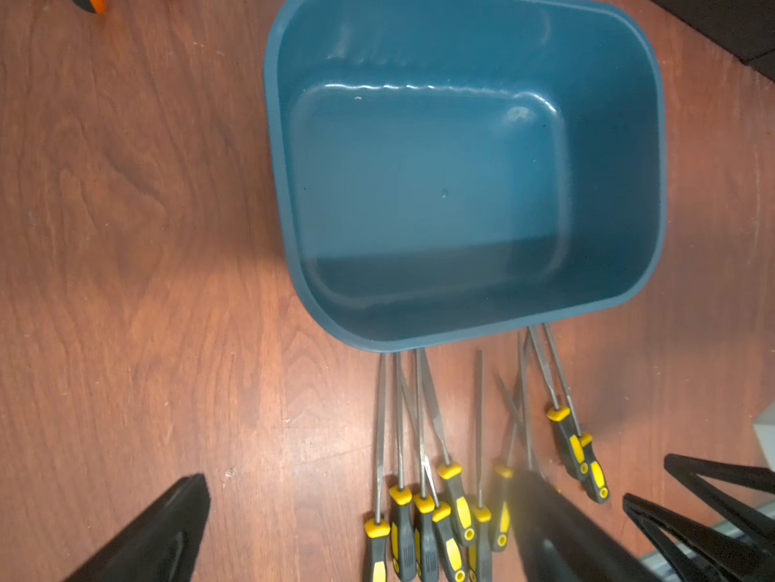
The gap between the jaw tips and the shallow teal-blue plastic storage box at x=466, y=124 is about 23.2 cm.
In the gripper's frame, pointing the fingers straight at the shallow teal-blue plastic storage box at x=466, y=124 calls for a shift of 7.6 cm right and 8.5 cm up.
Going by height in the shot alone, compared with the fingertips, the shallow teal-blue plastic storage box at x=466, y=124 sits higher.
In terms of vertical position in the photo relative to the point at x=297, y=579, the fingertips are further up.
